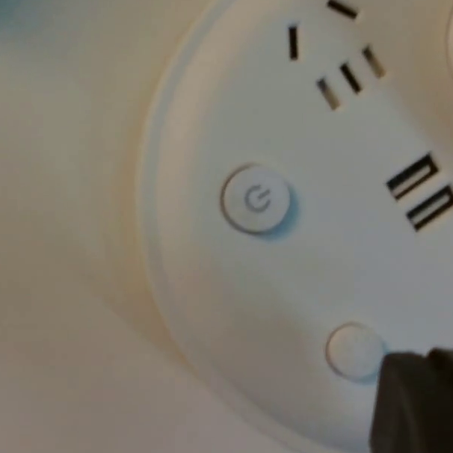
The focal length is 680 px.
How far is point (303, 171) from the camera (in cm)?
15.4
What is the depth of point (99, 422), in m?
0.183
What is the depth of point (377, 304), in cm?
15.6
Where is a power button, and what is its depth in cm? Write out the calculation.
Pixel: (257, 202)
Endpoints: (225, 184), (286, 215)
Apparent size = √((286 - 225)² + (215 - 184)²) = 68 px
Physical size ≈ 1.5 cm
Depth = focal length × physical size / apparent size = 680 × 1.5 / 68 = 15.0 cm
